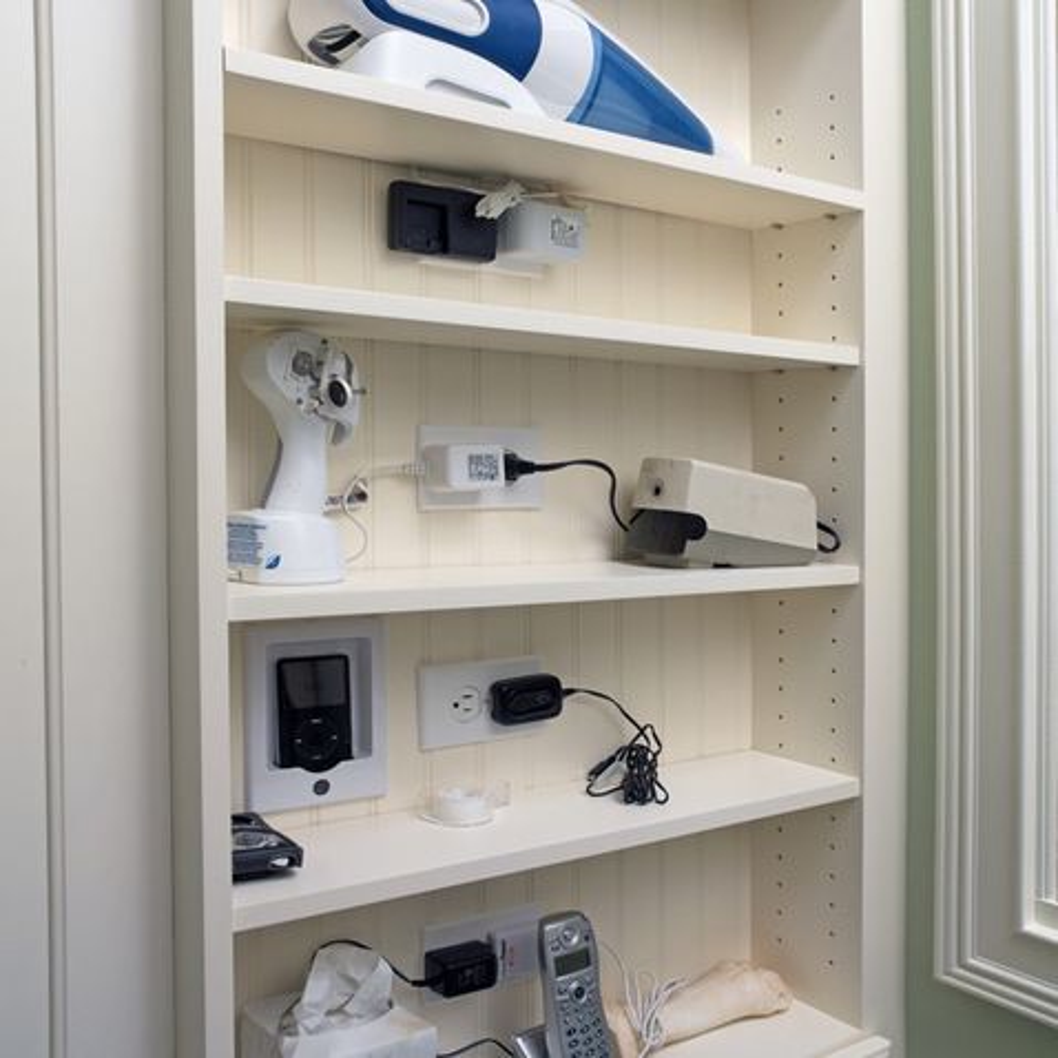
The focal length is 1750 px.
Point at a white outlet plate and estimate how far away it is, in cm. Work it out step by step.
Pixel: (465, 702)
Endpoints: (419, 724), (538, 667)
Apparent size = sqrt((538 - 419)^2 + (724 - 667)^2) = 132 px
Actual size ≈ 12.1 cm
Distance = focal length * actual size / apparent size = 1750 * 12.1 / 132 = 160.4 cm
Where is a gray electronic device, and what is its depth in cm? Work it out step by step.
Pixel: (720, 516)
Endpoints: (634, 505), (815, 527)
Apparent size = sqrt((815 - 634)^2 + (527 - 505)^2) = 182 px
Actual size ≈ 16.9 cm
Distance = focal length * actual size / apparent size = 1750 * 16.9 / 182 = 162.5 cm
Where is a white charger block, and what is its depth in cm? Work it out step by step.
Pixel: (541, 235)
Endpoints: (499, 240), (587, 229)
Apparent size = sqrt((587 - 499)^2 + (240 - 229)^2) = 89 px
Actual size ≈ 8.1 cm
Distance = focal length * actual size / apparent size = 1750 * 8.1 / 89 = 159.3 cm
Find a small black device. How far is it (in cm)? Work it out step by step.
Pixel: (313, 713)
Endpoints: (313, 771), (315, 656)
Apparent size = sqrt((315 - 313)^2 + (771 - 656)^2) = 115 px
Actual size ≈ 9.9 cm
Distance = focal length * actual size / apparent size = 1750 * 9.9 / 115 = 150.7 cm
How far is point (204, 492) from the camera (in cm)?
131.7
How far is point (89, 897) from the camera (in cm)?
139.1
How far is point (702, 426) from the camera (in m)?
1.767
